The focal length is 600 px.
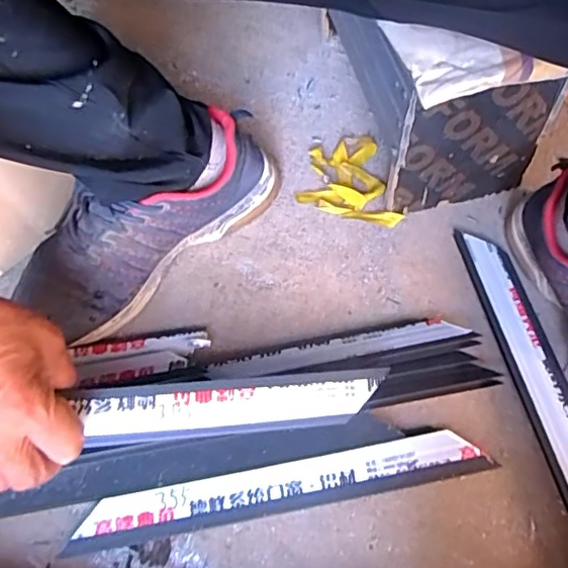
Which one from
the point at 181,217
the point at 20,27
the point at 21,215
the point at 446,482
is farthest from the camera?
the point at 21,215

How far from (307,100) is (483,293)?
0.984 ft

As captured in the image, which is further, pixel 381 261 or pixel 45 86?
pixel 381 261

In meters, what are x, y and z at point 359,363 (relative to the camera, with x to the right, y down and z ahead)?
(0.063, 0.066, 0.487)

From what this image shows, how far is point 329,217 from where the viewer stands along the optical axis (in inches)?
23.58

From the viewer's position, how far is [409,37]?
433mm

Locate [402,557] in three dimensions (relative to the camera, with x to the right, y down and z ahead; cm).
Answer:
(9.2, 21.0, 44.7)

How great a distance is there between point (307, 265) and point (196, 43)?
0.339m

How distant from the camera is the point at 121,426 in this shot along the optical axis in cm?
44.0

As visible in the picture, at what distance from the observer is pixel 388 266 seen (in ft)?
1.860

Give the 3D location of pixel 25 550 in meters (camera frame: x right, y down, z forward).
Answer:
(-0.202, 0.210, 0.480)

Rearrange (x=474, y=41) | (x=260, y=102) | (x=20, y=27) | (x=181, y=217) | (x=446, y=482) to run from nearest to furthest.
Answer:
(x=20, y=27) → (x=474, y=41) → (x=446, y=482) → (x=181, y=217) → (x=260, y=102)

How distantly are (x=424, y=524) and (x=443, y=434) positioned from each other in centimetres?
7.2

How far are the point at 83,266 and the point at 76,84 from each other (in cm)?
16.6

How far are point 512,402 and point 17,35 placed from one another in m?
0.452

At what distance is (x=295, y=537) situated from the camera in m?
0.461

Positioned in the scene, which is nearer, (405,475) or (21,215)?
(405,475)

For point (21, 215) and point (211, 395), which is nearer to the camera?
point (211, 395)

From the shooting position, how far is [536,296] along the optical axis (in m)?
0.538

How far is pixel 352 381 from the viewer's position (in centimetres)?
46.3

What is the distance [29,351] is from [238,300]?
20.5cm

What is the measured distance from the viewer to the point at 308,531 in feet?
1.520

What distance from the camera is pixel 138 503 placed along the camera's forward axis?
1.541ft
